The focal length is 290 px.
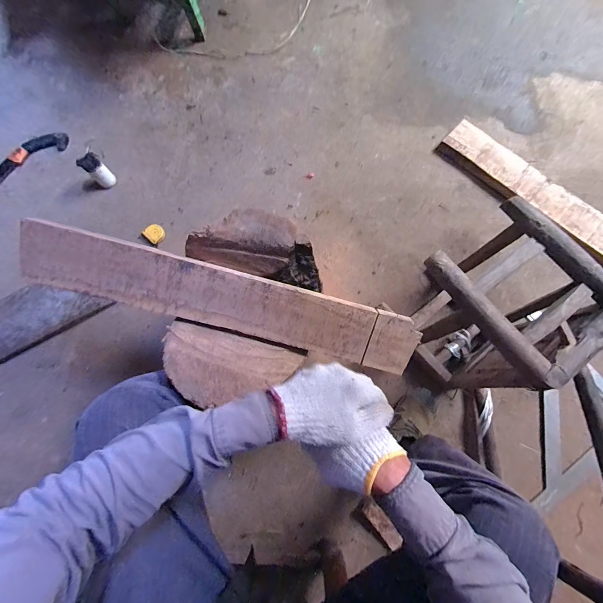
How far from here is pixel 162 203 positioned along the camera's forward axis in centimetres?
97.6

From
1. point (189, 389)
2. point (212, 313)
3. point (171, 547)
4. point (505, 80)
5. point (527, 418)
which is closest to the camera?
point (171, 547)

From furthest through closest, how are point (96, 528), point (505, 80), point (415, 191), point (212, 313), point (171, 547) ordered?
point (505, 80), point (415, 191), point (212, 313), point (171, 547), point (96, 528)

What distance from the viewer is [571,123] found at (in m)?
1.063

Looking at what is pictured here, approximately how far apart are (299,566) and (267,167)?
3.838ft

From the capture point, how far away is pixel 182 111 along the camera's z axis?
3.419 feet

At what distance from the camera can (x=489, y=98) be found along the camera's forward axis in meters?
1.079

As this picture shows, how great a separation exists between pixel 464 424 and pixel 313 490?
0.461 meters

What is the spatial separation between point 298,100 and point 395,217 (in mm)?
556

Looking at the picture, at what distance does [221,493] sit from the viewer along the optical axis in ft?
2.567

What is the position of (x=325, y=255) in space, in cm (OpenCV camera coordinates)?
(7.6, -14.9, 94.0)

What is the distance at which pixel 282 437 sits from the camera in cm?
31.6

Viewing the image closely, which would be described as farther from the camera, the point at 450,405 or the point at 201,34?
the point at 201,34

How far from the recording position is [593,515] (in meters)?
0.739

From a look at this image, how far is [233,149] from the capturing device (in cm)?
102.0

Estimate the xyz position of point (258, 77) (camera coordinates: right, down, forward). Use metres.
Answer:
(-0.157, -0.827, 1.080)

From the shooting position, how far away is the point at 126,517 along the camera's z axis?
0.970ft

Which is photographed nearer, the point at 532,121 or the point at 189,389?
the point at 189,389

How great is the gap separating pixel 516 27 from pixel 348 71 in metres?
0.724

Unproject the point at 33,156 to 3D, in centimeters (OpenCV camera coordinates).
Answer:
(-91.1, -49.4, 99.7)

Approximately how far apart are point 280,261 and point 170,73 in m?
1.036

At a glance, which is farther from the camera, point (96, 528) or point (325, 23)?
point (325, 23)

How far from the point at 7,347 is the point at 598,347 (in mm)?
1424
